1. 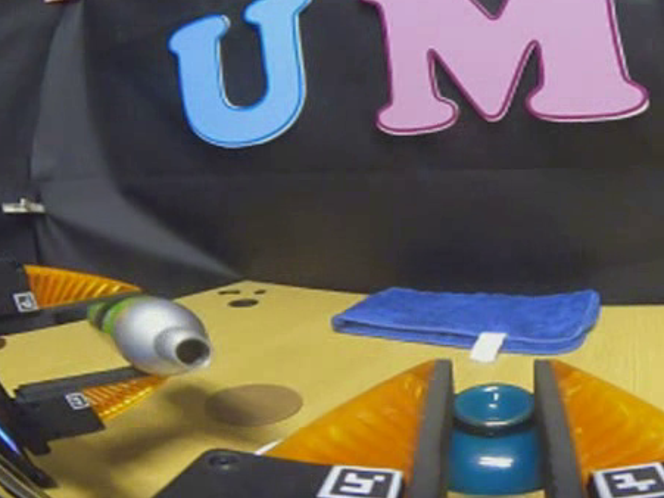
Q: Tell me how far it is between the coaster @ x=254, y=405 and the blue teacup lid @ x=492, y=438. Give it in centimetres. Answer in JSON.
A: {"answer_cm": 36.2}
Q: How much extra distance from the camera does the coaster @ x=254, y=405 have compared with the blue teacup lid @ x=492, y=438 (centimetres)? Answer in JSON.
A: {"answer_cm": 31.5}
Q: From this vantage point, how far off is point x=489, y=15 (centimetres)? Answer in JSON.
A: {"answer_cm": 42.9}
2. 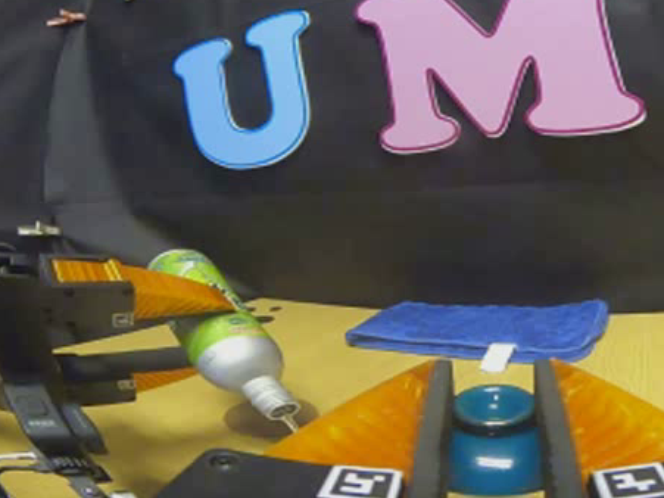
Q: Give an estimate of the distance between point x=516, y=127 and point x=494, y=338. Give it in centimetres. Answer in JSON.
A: {"answer_cm": 29.9}
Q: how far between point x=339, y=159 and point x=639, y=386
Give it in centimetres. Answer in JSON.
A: {"answer_cm": 52.1}
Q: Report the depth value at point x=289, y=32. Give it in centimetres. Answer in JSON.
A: {"answer_cm": 61.1}
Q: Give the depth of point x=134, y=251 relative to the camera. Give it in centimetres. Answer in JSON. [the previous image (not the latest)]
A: {"answer_cm": 93.4}
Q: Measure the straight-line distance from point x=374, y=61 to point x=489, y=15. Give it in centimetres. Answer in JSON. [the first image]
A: {"answer_cm": 16.9}
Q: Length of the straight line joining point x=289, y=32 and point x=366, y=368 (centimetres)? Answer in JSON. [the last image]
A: {"answer_cm": 55.4}
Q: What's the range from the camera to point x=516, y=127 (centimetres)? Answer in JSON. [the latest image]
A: {"answer_cm": 48.0}
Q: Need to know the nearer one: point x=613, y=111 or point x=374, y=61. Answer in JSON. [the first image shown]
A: {"answer": "point x=613, y=111"}
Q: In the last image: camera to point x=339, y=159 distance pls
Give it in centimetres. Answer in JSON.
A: {"answer_cm": 65.4}
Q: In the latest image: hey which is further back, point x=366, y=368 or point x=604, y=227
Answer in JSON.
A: {"answer": "point x=366, y=368"}
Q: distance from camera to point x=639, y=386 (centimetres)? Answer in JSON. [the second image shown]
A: {"answer_cm": 32.7}
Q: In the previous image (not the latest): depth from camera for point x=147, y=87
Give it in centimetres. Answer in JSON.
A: {"answer_cm": 82.4}
